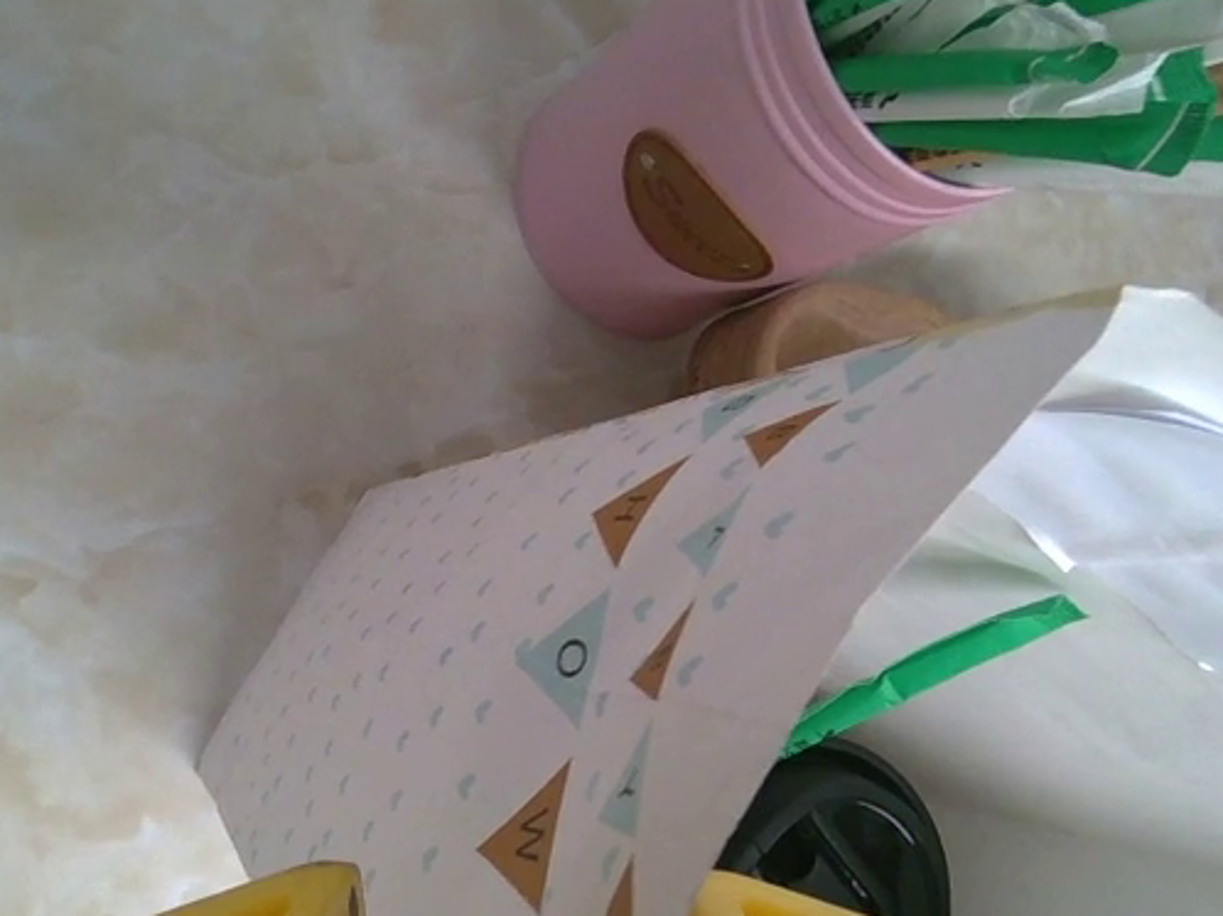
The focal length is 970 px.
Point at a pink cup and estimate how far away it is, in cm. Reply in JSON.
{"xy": [701, 173], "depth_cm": 27.5}
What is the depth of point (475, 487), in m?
0.224
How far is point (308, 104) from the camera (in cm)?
33.3
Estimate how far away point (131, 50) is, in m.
0.309
